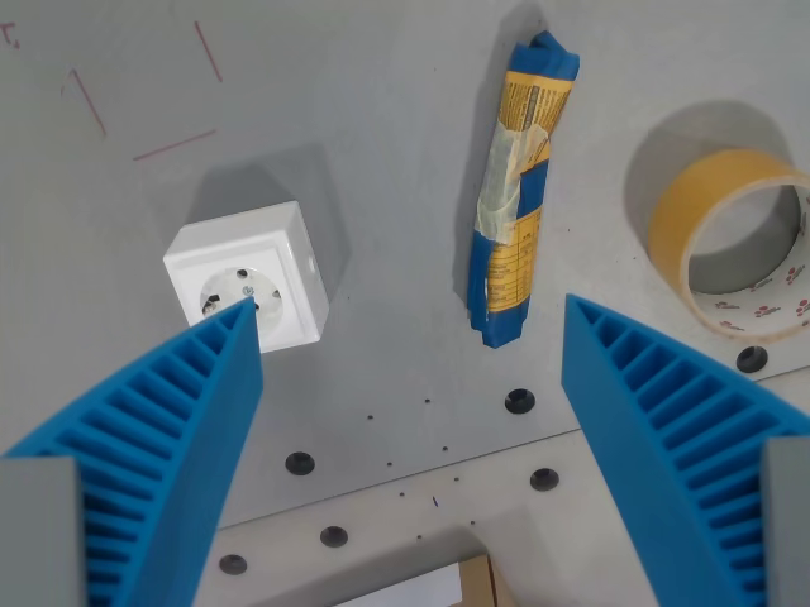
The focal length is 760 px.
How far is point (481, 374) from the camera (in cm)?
45.2
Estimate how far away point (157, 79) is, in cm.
37.4
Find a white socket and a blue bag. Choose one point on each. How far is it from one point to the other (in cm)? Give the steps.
White socket: at (251, 278), depth ≈ 38.1 cm
Blue bag: at (517, 190), depth ≈ 36.8 cm
Gap across the image ≈ 13.7 cm
Depth gap = 38.1 - 36.8 = 1.3 cm
Straight-line distance = sqrt(gap across the image^2 + depth gap^2) = sqrt(13.7^2 + 1.3^2) = 13.8 cm
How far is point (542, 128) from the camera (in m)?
0.35
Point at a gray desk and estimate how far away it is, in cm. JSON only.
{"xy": [380, 152], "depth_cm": 39.2}
